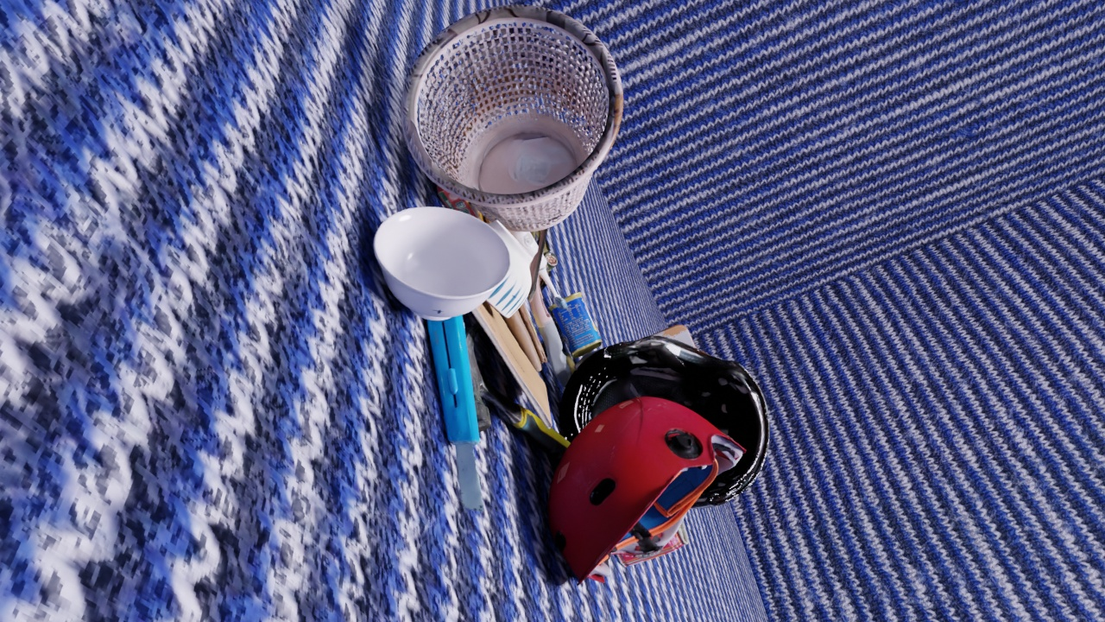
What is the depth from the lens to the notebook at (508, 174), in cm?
108.0
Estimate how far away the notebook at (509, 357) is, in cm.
85.6
